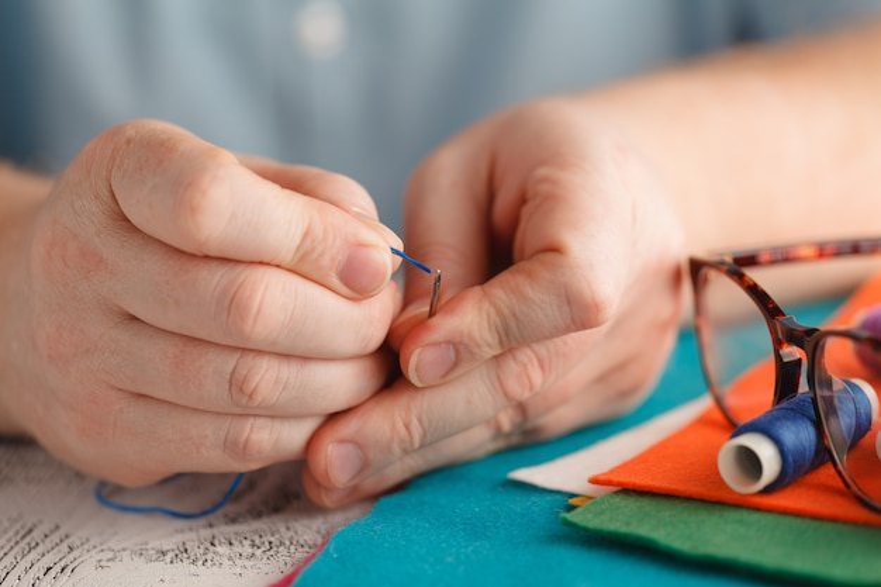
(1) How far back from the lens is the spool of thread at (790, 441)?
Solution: About 30.4 centimeters
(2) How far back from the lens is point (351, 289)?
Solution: About 32.6 centimeters
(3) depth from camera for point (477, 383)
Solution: About 35.2 centimeters
